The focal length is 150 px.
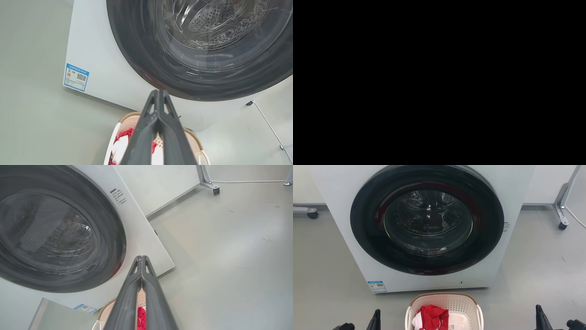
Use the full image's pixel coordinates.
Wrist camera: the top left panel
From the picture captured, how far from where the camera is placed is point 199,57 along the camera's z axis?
1.411ft

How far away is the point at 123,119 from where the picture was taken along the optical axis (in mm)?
451

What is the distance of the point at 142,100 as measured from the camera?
1.863ft

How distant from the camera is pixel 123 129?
476mm

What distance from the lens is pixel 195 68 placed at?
0.43m
